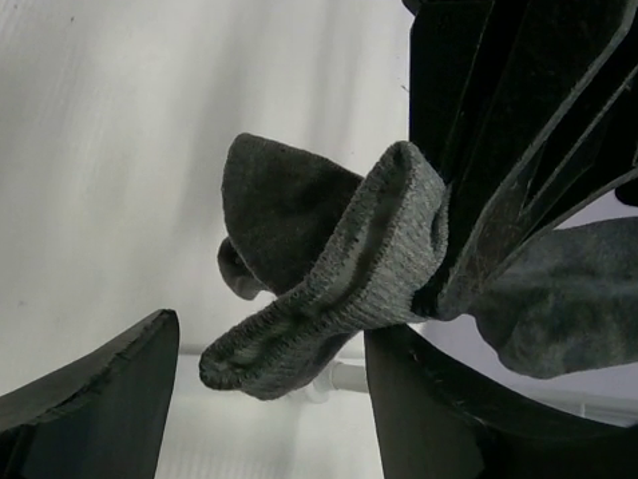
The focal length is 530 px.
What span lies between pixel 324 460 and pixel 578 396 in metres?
0.28

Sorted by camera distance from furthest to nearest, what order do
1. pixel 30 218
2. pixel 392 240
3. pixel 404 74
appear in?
pixel 404 74, pixel 30 218, pixel 392 240

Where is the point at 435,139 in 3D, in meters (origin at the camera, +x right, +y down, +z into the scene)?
(0.028, -0.024, 0.131)

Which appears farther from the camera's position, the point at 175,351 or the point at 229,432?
the point at 229,432

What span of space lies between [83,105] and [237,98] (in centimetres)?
14.2

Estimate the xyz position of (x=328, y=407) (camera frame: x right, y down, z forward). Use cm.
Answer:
(0.9, 17.7, 55.5)

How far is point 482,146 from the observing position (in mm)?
124

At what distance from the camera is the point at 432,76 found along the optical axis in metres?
0.14

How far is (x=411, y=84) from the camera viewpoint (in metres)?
0.14

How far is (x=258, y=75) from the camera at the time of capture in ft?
1.57

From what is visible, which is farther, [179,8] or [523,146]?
[179,8]

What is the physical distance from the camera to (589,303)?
9.86 inches

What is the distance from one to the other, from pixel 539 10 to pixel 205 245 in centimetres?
34.6

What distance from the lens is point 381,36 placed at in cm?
63.5

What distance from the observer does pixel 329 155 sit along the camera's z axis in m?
0.56

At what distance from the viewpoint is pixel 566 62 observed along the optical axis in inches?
4.54

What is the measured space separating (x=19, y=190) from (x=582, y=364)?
0.33 meters

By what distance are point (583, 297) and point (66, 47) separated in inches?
13.44

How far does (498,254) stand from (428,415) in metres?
0.07

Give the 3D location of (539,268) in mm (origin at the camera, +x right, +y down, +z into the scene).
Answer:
(108, 14, 265)

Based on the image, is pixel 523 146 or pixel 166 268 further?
pixel 166 268

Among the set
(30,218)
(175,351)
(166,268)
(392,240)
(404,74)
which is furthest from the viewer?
(404,74)

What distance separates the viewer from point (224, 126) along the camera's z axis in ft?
1.47
